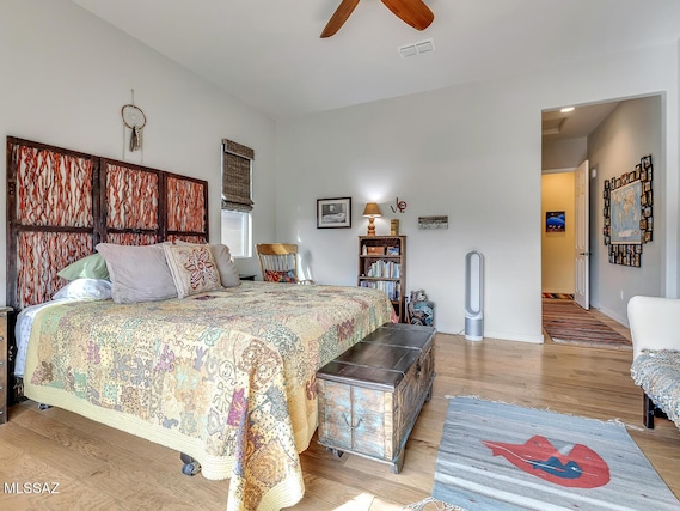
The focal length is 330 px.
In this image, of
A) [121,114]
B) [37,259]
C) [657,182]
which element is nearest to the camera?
[37,259]

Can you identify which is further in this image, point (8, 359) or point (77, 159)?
point (77, 159)

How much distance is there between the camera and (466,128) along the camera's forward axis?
154 inches

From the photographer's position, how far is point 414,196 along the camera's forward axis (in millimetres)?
4186

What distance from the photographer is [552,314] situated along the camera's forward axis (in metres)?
5.08

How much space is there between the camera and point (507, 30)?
2908 mm

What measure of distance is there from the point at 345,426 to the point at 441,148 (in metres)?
3.52

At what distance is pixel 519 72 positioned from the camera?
3.65 metres

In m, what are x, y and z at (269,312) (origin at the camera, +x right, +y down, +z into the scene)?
(-0.37, 0.30, 1.72)

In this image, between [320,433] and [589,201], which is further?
[589,201]

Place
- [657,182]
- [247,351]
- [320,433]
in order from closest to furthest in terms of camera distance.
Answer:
[247,351]
[320,433]
[657,182]

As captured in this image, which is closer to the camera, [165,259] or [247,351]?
[247,351]

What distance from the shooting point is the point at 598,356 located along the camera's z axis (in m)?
3.12

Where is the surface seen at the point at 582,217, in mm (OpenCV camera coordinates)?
(3968, -624, 5396)

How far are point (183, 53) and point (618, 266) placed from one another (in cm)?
587

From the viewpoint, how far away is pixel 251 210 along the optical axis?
448cm

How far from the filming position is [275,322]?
1.50m

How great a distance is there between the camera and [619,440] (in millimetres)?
1730

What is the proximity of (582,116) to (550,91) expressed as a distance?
1688 millimetres

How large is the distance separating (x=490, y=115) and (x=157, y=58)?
3.59 meters

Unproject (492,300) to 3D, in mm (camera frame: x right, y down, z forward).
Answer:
(1778, 530, 3829)

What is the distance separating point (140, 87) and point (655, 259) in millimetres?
5394

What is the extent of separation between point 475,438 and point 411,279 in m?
2.56
